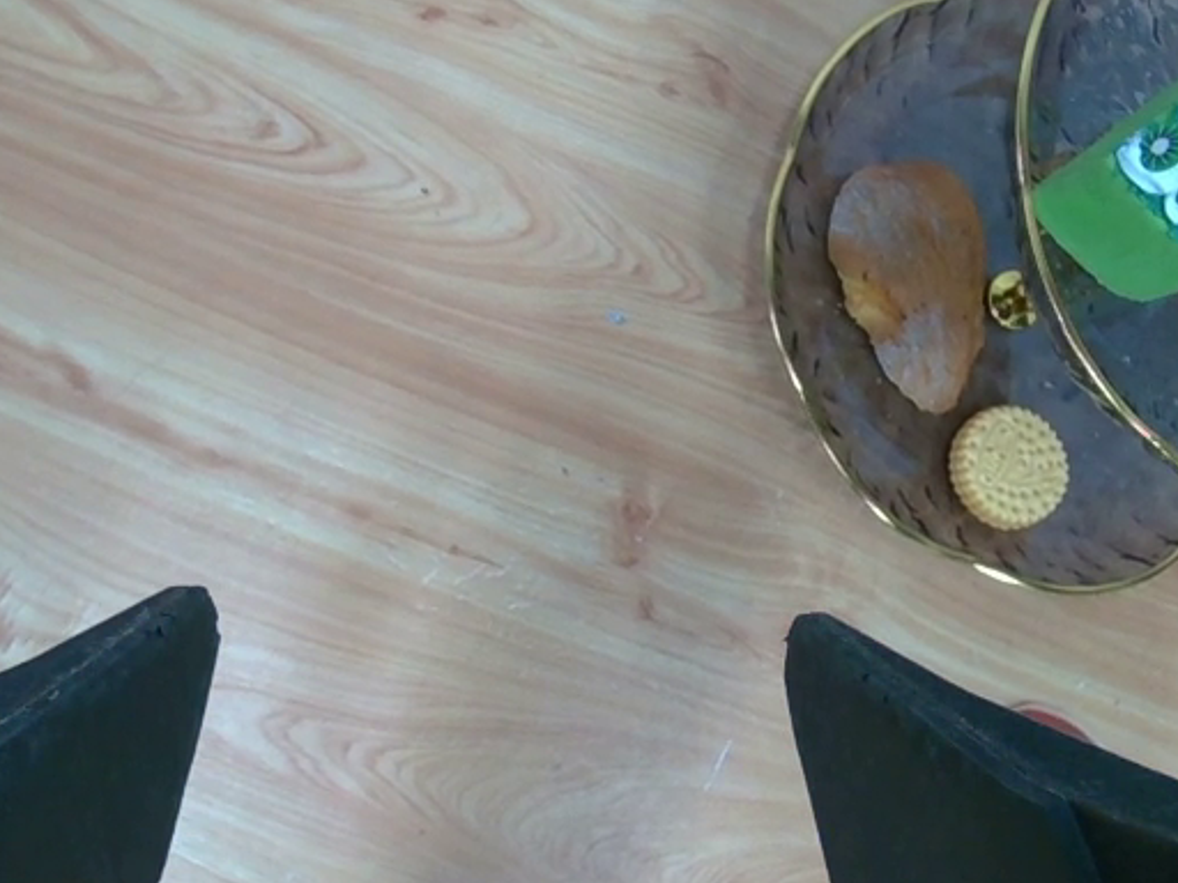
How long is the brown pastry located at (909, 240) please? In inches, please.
3.4 inches.

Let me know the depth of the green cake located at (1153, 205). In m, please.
0.252 meters.

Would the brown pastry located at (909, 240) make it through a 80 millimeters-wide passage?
Yes.

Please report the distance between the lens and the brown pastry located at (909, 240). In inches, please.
14.7 inches.

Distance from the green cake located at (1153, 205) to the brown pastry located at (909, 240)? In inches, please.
4.9 inches.

